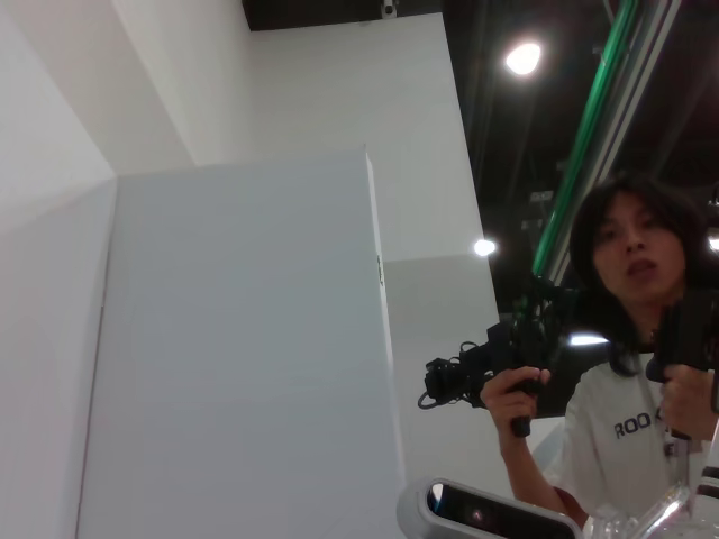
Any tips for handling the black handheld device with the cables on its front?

Hold it by the pistol-style grip and keep the loose cables from snagging.

please estimate depth for the person at [636, 371]
(Unit: meters)

1.01

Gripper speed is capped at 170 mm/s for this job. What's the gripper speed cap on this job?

The gripper speed is capped at 170 mm/s.

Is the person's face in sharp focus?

No, the face looks soft and a bit blurry in the dim light.

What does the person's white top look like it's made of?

It looks like soft fabric, probably a cotton-type T-shirt.

